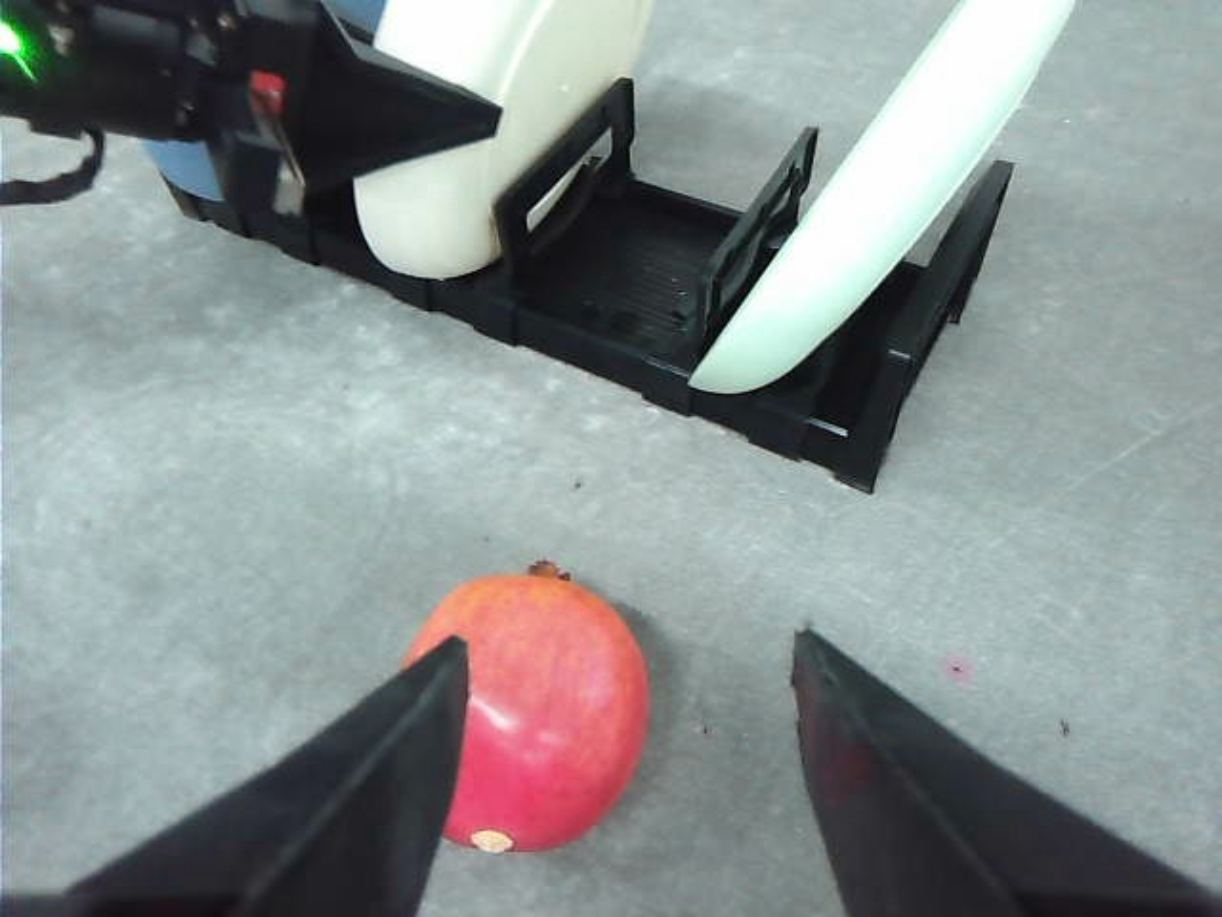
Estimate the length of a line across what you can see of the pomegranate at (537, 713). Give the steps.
Real size ≈ 7.7 cm
Opposite edges: (503, 573), (568, 841)
Apparent size = √((568 - 503)² + (841 - 573)²) = 276 px
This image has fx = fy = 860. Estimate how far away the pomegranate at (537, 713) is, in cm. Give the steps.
Depth = focal length × real size / apparent size = 860 × 7.7 / 276 = 24.0 cm
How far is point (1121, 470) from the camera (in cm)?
34.7
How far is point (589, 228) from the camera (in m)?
0.439
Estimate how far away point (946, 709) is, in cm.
29.5
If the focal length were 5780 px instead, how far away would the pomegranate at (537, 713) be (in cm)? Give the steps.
Depth = focal length × real size / apparent size = 5780 × 7.7 / 276 = 161.3 cm
